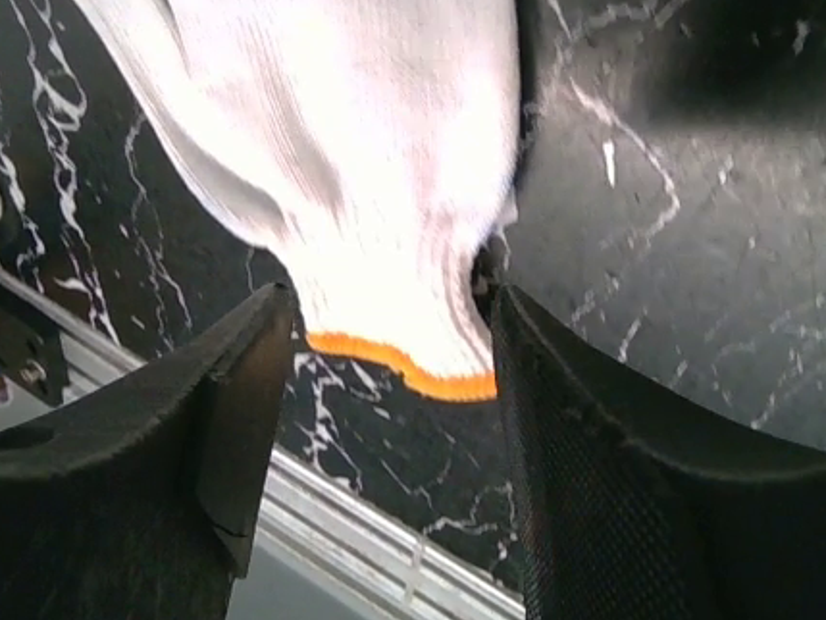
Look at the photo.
Question: What lateral offset separates the glove at (x=310, y=39) from the gripper's fingertips?
Answer: left 2.1 cm

Question: Distance from the jaw tips to the glove at (x=310, y=39) along the approach axis?
Answer: roughly 7.0 cm

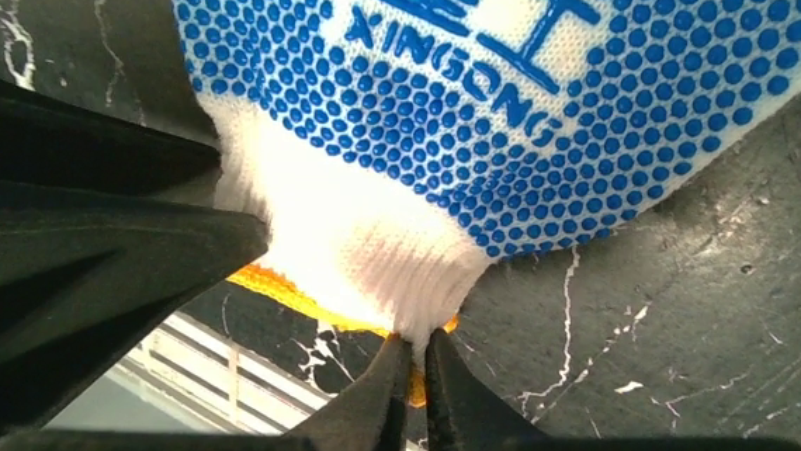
Question: What lateral offset separates the glove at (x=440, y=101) from the gripper's fingertips?
Answer: right 0.4 cm

Question: Distance from the jaw tips to the glove along the approach axis?
Answer: roughly 1.8 cm

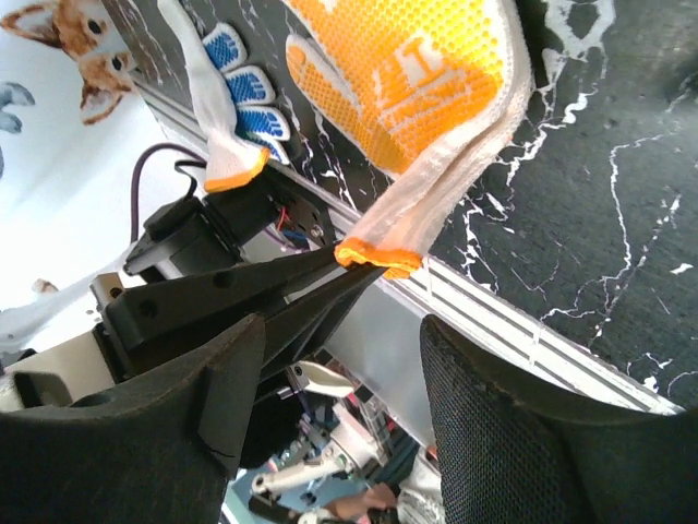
Question: What lateral offset separates the glove at (x=428, y=90) from the gripper's fingertips?
Answer: right 3.6 cm

Question: Distance from the jaw tips to the glove at (x=428, y=90) along the approach axis?
Answer: roughly 9.4 cm

